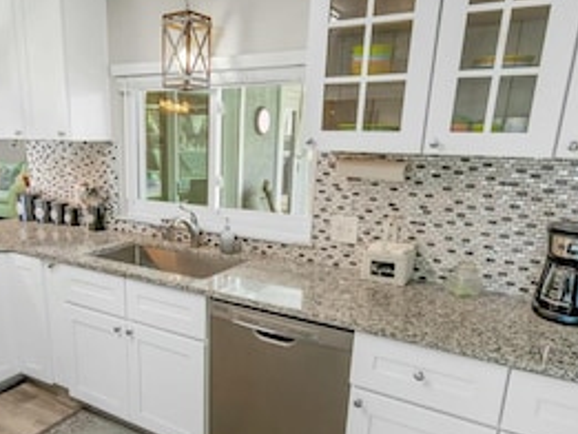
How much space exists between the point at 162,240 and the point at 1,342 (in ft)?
3.72

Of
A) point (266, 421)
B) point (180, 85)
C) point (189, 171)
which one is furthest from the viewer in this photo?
point (189, 171)

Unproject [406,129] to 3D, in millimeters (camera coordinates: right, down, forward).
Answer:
(388, -303, 1866)

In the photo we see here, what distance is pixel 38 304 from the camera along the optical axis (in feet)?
8.09

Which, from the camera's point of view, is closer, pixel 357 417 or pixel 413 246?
pixel 357 417

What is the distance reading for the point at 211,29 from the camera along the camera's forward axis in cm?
252

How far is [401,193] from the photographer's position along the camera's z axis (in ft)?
7.24

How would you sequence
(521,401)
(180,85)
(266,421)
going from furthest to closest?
(180,85) > (266,421) > (521,401)

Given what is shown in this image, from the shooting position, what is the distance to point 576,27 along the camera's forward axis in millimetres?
1652

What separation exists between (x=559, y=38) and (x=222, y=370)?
1653mm

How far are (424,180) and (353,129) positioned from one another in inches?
16.2

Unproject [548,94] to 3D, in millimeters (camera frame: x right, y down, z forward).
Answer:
(770, -366, 1690)

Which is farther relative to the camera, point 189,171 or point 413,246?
point 189,171

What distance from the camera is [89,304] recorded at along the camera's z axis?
2.26m

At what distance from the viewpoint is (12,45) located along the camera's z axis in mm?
2692

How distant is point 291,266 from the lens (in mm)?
2359

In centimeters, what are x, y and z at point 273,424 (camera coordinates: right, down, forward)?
(-9, 87, 189)

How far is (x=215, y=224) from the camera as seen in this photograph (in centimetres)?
267

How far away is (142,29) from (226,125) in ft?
2.42

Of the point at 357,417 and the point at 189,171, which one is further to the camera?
the point at 189,171

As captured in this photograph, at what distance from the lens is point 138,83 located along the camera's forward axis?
9.24 feet

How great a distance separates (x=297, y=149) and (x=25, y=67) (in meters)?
1.70

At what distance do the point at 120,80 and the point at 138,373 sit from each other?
1.76 metres
